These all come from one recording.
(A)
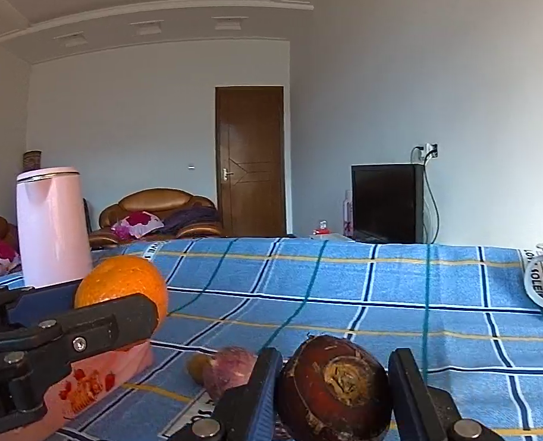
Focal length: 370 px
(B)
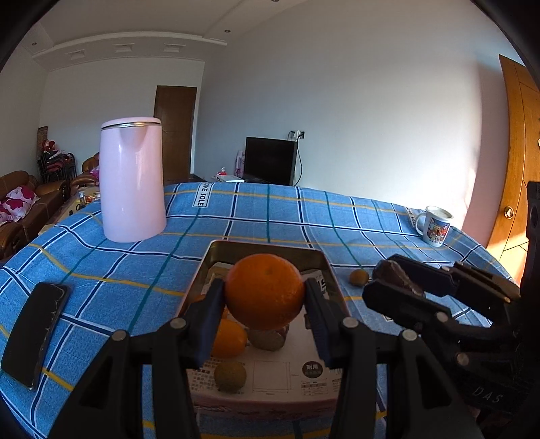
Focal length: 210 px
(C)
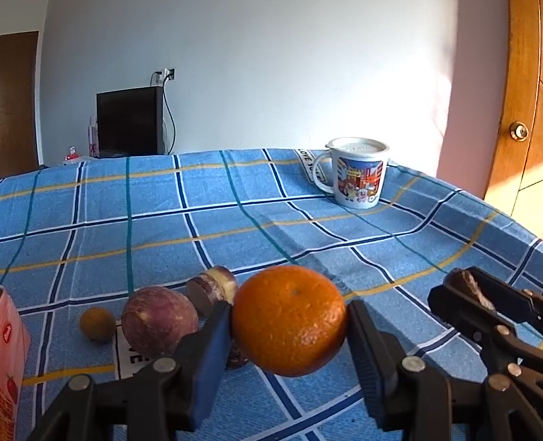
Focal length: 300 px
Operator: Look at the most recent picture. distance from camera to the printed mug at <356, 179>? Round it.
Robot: 0.4 metres
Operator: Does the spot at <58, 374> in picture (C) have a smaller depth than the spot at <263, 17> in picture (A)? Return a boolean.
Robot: true
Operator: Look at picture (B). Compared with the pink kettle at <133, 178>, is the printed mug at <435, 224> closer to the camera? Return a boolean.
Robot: false
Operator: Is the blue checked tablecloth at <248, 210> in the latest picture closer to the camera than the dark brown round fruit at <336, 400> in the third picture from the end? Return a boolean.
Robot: false
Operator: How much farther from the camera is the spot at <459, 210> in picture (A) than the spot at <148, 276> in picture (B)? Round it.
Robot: 1.3 metres
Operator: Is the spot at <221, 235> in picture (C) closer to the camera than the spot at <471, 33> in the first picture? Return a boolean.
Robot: true
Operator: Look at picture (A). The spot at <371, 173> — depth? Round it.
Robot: 2.0 metres
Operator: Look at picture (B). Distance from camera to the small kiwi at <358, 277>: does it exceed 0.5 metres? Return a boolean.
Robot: false
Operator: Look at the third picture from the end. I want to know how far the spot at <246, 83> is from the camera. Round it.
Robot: 4.5 metres
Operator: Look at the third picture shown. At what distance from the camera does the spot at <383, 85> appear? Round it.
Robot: 1.0 metres
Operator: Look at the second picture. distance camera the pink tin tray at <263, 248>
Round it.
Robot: 0.3 metres
